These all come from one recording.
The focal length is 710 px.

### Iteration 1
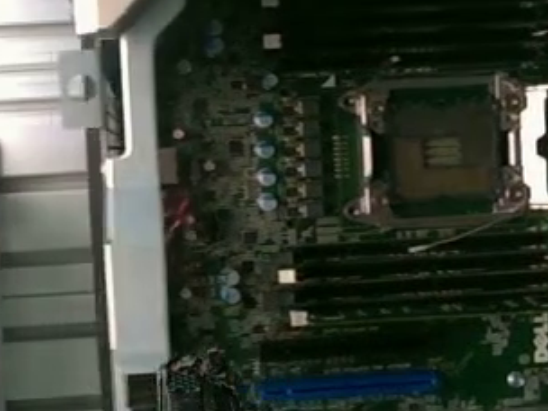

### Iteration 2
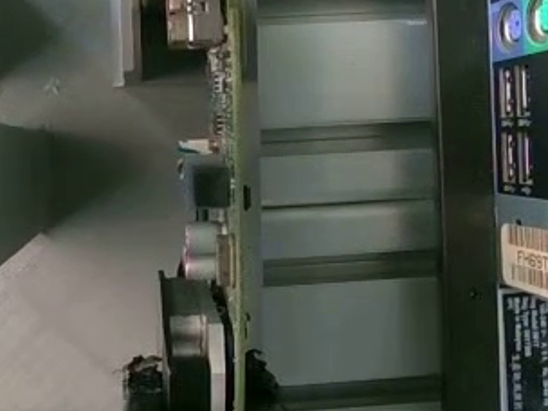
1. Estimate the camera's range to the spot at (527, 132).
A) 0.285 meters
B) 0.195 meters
B)
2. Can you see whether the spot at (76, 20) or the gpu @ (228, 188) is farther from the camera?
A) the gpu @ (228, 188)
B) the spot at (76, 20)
B)
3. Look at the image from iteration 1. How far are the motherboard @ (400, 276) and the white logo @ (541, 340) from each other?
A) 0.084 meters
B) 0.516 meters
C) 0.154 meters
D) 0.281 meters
A)
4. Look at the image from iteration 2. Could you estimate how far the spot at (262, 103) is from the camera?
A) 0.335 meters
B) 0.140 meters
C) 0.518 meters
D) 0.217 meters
D)
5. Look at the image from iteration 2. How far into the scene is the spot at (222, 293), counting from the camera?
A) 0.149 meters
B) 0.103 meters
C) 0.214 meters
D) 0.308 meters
A)
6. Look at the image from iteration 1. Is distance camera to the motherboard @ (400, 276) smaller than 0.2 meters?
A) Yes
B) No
B)
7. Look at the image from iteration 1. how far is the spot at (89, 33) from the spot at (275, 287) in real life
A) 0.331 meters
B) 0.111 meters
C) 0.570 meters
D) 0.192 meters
D)
